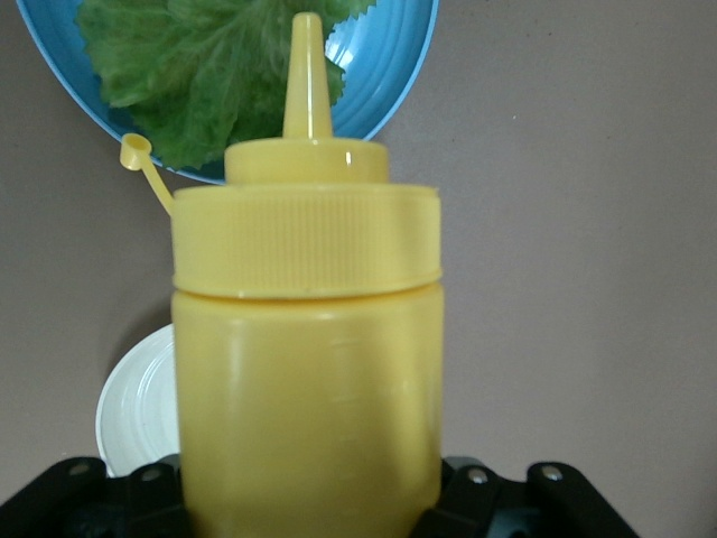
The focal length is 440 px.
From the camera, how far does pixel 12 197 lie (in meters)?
0.251

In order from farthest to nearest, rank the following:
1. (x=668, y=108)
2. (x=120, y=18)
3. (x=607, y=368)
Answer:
(x=607, y=368) > (x=668, y=108) > (x=120, y=18)

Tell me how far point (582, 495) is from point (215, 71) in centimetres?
22.0

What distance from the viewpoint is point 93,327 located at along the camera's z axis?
0.283 m

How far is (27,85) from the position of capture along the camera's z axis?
0.231 meters

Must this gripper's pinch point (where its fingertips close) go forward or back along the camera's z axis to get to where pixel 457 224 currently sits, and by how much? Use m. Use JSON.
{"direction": "forward", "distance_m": 0.120}

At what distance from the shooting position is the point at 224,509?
0.274 ft

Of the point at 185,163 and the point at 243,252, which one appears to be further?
the point at 185,163

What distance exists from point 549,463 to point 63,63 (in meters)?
0.263

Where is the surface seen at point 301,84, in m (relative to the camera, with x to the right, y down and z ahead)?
(-0.015, -0.048, 0.111)

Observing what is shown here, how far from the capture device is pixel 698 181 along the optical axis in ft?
0.952

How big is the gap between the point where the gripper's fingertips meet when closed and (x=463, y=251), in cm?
16.7

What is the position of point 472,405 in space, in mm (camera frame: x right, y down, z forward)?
(87, 105, 338)

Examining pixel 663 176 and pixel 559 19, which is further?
pixel 663 176

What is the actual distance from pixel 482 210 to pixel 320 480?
236 millimetres

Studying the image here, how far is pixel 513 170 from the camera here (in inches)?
10.82

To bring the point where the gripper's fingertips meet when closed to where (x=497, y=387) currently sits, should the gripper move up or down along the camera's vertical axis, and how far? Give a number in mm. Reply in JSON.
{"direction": "down", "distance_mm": 30}

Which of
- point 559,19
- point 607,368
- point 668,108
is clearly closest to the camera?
point 559,19

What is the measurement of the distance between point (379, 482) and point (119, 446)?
0.949 ft

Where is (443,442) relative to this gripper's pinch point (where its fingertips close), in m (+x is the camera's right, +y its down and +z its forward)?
(0.077, 0.079, 0.186)

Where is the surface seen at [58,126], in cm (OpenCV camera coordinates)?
(-16.9, -8.1, 24.0)

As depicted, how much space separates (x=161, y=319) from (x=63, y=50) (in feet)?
0.524

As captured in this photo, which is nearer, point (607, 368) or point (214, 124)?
point (214, 124)

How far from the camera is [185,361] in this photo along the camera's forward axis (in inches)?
3.15

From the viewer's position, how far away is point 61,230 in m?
0.260

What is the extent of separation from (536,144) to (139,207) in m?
0.247

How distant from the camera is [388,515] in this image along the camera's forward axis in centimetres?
8.8
